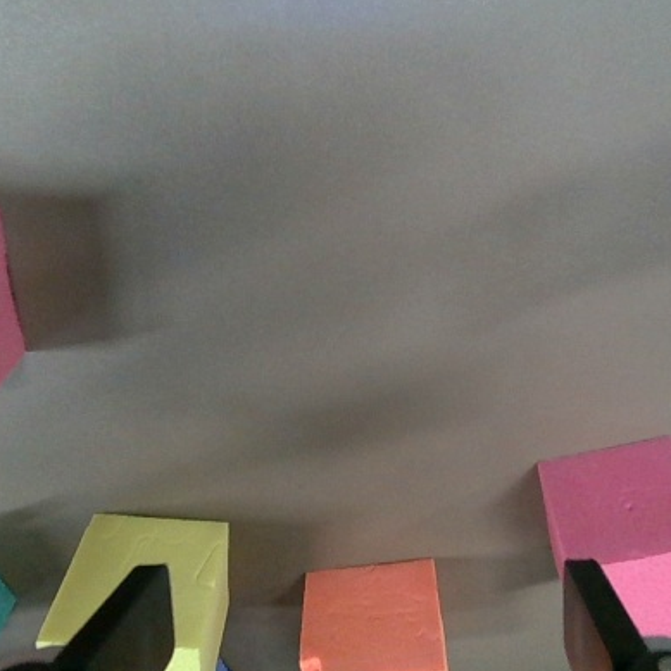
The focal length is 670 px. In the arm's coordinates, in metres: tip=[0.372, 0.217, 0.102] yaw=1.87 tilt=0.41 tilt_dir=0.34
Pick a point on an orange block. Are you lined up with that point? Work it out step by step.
Orange block: at (375, 644)
Where the gripper would land: (376, 340)
Offset right in the image ≈ -0.004 m
Offset up in the image ≈ -0.126 m
Image right, in the arm's axes = (cos(yaw), sin(yaw)) = (cos(1.87), sin(1.87)) = (-0.295, 0.956)
Image up, in the arm's axes = (-sin(yaw), cos(yaw)) = (-0.956, -0.295)
Move = offset right · image right + offset up · image up = -0.004 · (-0.295, 0.956) + (-0.126) · (-0.956, -0.295) = (0.122, 0.033) m
Target = tip + move = (0.372, 0.217) + (0.122, 0.033) = (0.494, 0.250) m
Distance to move = √(0.122² + 0.033²) = 0.126 m
Lined up (within 0.02 m)? 0.126 ≥ 0.02, so no
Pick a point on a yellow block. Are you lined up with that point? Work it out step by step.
Yellow block: at (199, 587)
Where the gripper would land: (376, 340)
Offset right in the image ≈ -0.075 m
Offset up in the image ≈ -0.095 m
Image right, in the arm's axes = (cos(yaw), sin(yaw)) = (cos(1.87), sin(1.87)) = (-0.295, 0.956)
Image up, in the arm's axes = (-sin(yaw), cos(yaw)) = (-0.956, -0.295)
Move = offset right · image right + offset up · image up = -0.075 · (-0.295, 0.956) + (-0.095) · (-0.956, -0.295) = (0.113, -0.044) m
Target = tip + move = (0.372, 0.217) + (0.113, -0.044) = (0.485, 0.173) m
Distance to move = √(0.113² + (-0.044)²) = 0.121 m
Lined up (within 0.02 m)? 0.121 ≥ 0.02, so no
